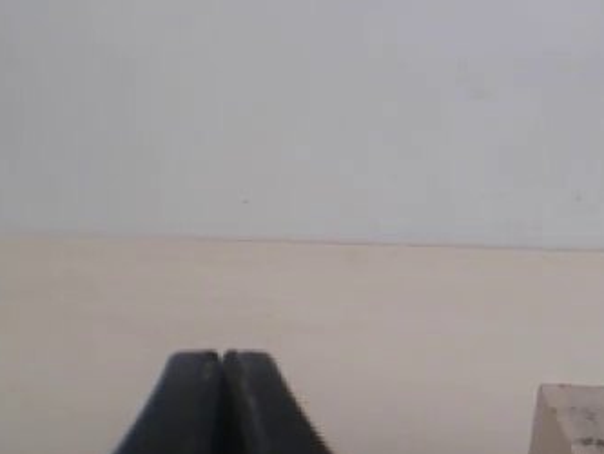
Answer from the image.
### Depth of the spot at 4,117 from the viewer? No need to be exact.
Depth: 26 in.

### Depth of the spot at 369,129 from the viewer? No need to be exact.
Depth: 26 in.

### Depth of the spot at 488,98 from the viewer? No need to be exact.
Depth: 26 in.

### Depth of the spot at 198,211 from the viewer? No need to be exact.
Depth: 27 in.

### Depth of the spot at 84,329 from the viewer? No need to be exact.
Depth: 23 in.

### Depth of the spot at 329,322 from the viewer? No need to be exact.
Depth: 23 in.

